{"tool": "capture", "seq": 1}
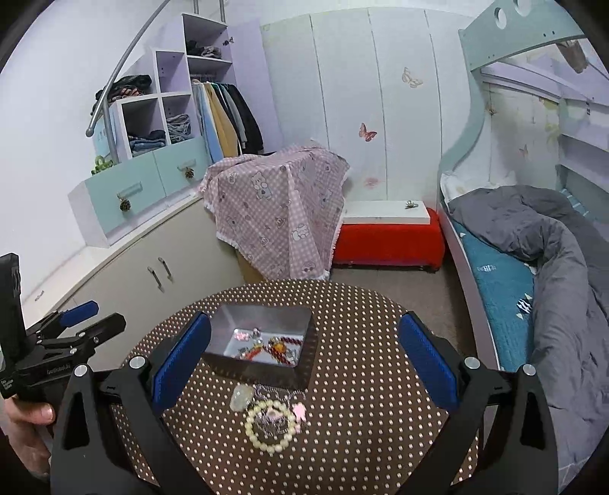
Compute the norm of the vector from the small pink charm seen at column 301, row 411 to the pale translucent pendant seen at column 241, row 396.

approx. 8.3 cm

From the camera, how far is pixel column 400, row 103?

approx. 121.0 cm

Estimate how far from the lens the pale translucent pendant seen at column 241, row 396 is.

approx. 25.7 cm

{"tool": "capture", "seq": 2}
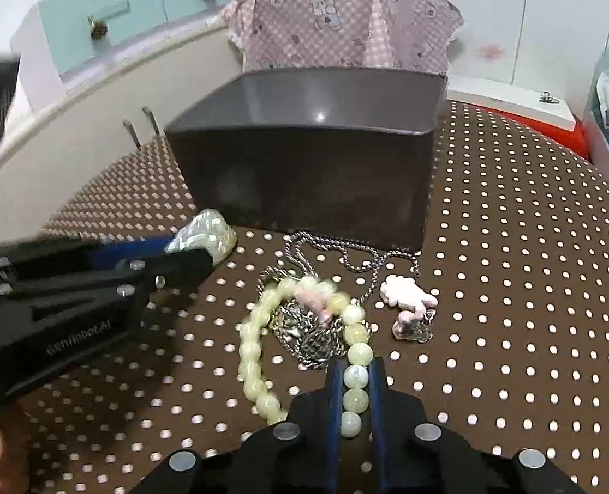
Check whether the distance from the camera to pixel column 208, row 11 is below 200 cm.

yes

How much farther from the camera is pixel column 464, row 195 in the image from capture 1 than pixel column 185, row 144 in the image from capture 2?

95.0 cm

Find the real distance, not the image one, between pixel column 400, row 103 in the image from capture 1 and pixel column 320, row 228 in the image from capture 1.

approx. 98.5 cm

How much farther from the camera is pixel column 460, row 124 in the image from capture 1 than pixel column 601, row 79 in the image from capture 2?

26.4 cm

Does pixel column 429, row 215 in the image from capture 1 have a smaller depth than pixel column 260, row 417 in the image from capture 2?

no

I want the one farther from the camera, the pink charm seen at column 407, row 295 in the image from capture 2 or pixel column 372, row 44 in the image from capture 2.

pixel column 372, row 44 in the image from capture 2

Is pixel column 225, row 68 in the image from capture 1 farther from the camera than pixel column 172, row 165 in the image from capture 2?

yes

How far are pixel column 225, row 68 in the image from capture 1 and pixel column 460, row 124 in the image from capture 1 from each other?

approx. 168.1 cm

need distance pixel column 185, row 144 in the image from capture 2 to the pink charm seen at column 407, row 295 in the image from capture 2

approx. 13.9 cm

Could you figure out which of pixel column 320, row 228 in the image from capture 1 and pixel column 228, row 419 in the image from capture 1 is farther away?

pixel column 320, row 228 in the image from capture 1

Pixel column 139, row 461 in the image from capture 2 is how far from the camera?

approx. 11.1 cm

